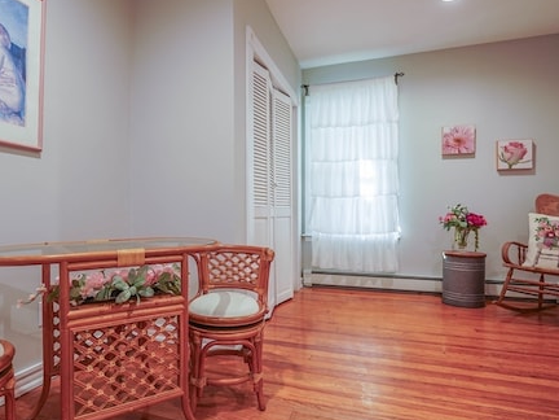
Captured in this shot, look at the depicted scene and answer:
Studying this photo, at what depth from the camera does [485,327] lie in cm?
283

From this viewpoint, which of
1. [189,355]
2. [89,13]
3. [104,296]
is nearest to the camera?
[104,296]

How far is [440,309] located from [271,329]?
1.75 meters

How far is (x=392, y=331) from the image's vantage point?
8.63 feet

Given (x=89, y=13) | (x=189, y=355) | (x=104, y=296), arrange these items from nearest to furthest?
(x=104, y=296) → (x=189, y=355) → (x=89, y=13)

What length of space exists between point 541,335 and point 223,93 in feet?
9.46

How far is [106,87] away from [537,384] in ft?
9.81

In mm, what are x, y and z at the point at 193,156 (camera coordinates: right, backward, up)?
(-581, -2154, 350)

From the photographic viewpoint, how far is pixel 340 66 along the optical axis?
420 cm

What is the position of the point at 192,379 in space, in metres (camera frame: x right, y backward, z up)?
(-0.39, -1.39, -0.75)

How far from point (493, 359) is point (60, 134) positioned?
2.89m

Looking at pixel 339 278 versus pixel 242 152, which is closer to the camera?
pixel 242 152

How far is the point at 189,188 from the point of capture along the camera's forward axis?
2.15m

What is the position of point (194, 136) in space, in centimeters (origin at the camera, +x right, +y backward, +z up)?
(-57, -216, 48)

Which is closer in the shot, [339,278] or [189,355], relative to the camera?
[189,355]

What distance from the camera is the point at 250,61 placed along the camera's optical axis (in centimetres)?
243

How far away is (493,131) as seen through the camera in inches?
152

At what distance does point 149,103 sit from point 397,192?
283 cm

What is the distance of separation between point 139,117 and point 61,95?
21.9 inches

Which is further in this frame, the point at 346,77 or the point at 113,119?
the point at 346,77

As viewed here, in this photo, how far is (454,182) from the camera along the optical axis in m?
3.93

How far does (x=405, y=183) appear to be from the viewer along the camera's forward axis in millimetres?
4050

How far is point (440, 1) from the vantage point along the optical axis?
3.10 metres
